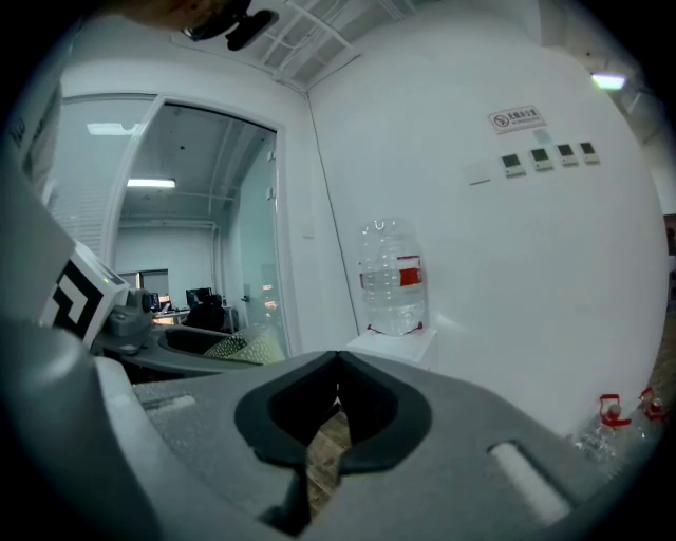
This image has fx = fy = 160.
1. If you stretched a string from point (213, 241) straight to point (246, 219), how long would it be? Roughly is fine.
301 cm
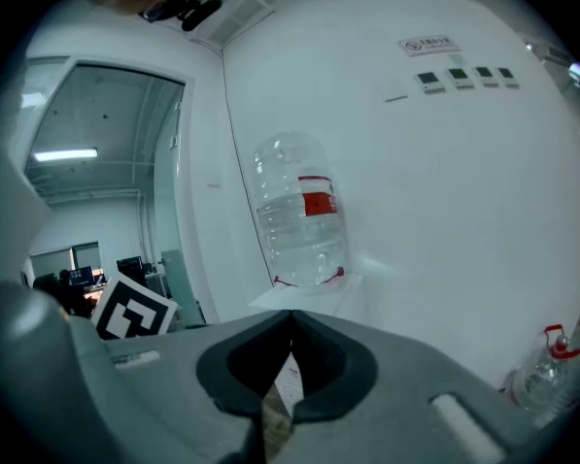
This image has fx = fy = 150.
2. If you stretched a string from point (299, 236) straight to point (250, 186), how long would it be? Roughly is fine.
54 cm
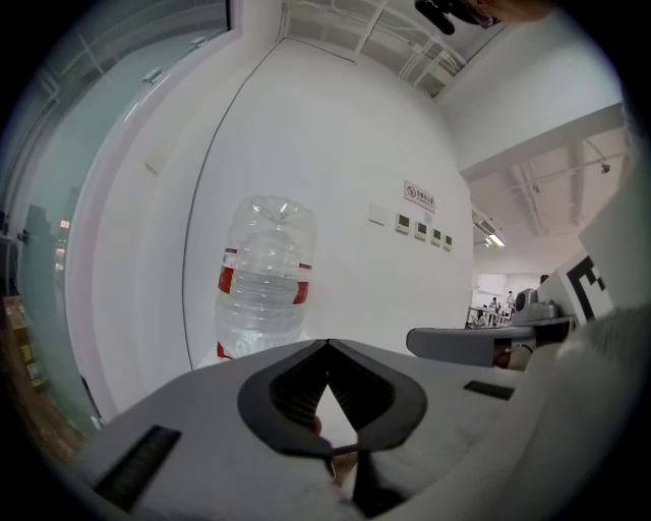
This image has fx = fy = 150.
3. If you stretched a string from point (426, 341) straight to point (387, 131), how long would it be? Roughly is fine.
114 cm
